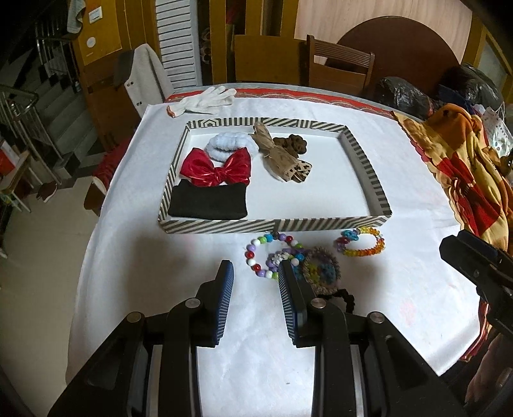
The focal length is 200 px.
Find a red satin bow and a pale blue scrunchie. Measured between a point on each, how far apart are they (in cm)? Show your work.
Red satin bow: pixel (198, 168), depth ≈ 27.6 cm
Pale blue scrunchie: pixel (223, 144), depth ≈ 29.8 cm
Offset across the image ≈ 5.5 cm
Depth offset = 29.8 - 27.6 = 2.2 cm
Distance = sqrt(offset across the image^2 + depth offset^2) = sqrt(5.5^2 + 2.2^2) = 5.9 cm
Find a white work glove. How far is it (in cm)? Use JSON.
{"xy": [207, 102], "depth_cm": 43.4}
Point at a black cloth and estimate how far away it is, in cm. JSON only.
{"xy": [221, 201], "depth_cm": 24.5}
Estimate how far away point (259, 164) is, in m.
0.324
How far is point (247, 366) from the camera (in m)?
0.173
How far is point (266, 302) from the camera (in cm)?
21.5
